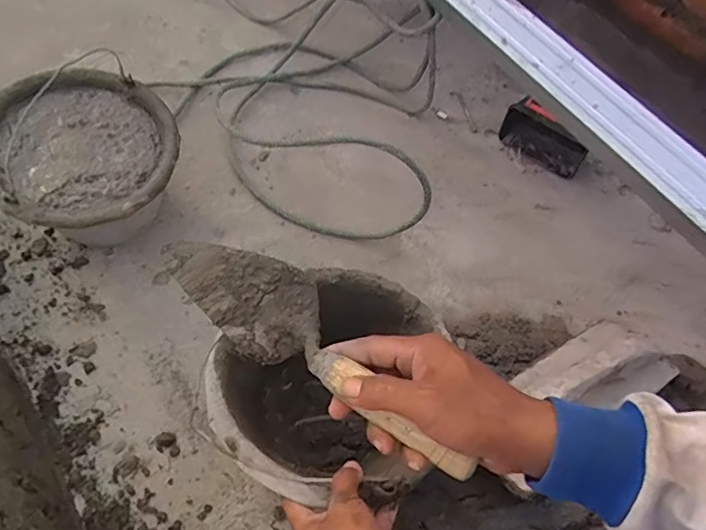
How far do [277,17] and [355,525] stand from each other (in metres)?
0.91

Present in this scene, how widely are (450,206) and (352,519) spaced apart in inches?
21.25

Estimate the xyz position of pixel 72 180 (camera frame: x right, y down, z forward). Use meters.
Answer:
(-0.354, -0.107, 0.681)

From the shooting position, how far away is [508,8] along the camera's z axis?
0.73m

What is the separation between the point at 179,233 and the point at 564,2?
0.72 meters

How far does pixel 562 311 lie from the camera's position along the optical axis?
0.77 meters

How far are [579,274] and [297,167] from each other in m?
0.46

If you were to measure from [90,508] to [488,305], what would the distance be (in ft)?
1.86

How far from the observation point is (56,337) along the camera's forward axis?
2.390 ft

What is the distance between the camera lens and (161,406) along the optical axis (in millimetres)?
691

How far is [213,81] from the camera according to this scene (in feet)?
3.08

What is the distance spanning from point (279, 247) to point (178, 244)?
355 millimetres

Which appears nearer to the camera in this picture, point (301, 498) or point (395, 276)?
point (301, 498)

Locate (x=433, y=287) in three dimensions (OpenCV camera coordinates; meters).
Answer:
(0.116, 0.033, 0.779)

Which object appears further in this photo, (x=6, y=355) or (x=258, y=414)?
(x=6, y=355)

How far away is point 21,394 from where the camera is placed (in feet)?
2.25

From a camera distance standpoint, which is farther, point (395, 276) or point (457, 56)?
point (457, 56)

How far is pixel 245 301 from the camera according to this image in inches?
17.38

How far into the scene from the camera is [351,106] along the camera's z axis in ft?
3.04

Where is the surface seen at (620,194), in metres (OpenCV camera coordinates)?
(0.422, -0.111, 0.850)

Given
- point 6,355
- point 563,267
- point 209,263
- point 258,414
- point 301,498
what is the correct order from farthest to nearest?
point 563,267 → point 6,355 → point 258,414 → point 301,498 → point 209,263

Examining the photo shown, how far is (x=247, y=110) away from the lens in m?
0.93

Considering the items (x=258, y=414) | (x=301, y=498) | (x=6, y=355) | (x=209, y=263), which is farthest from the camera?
(x=6, y=355)
